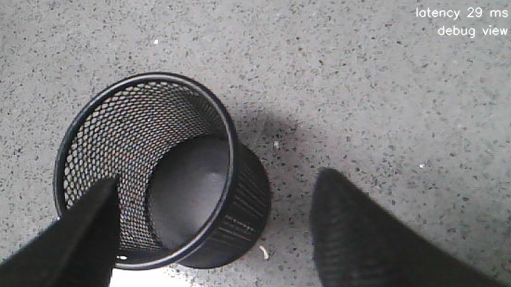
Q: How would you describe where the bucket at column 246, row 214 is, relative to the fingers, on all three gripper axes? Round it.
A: Right by 0.02 m; down by 0.07 m; forward by 0.09 m.
